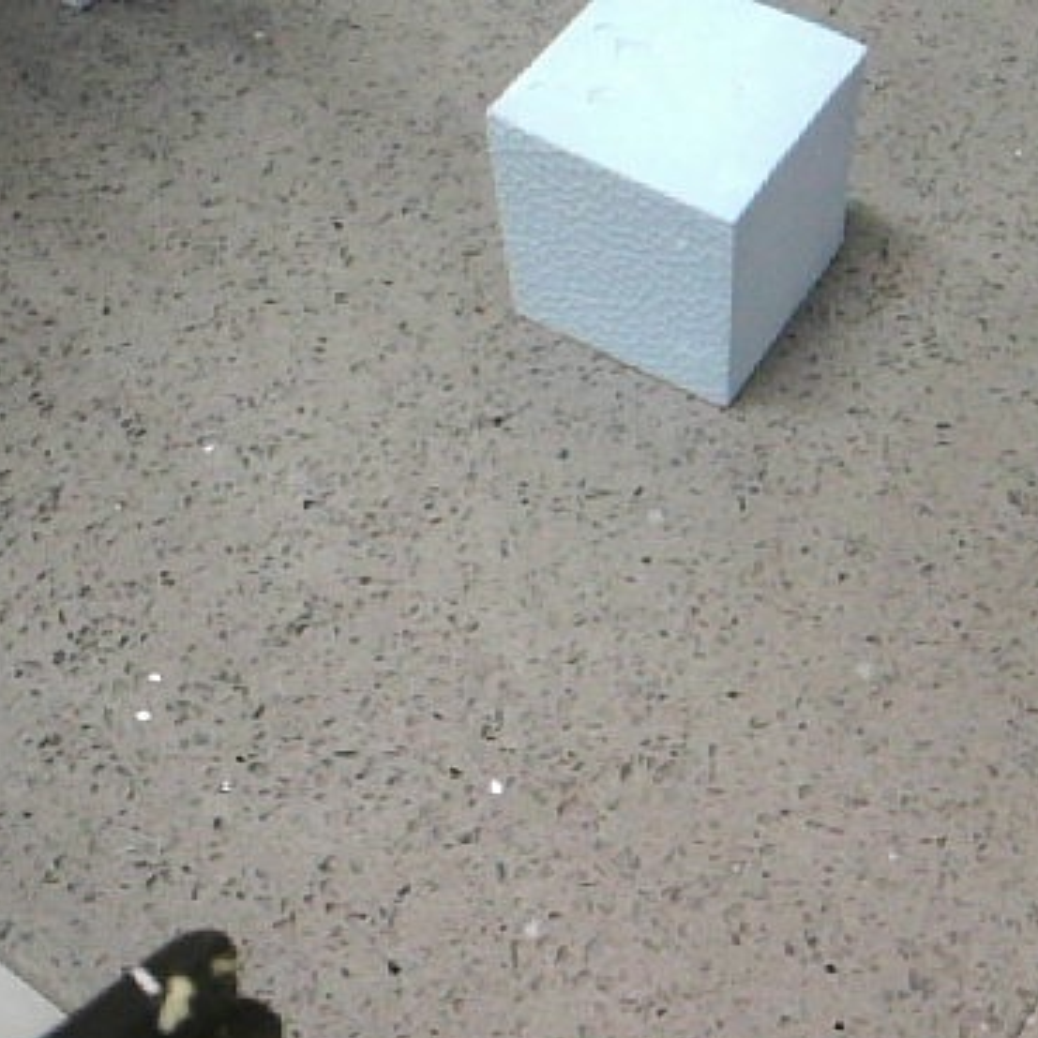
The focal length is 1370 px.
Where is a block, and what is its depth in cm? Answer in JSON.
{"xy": [673, 142], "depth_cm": 27.9}
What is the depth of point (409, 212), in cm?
34.7
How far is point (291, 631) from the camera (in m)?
0.287
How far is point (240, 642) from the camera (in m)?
0.285
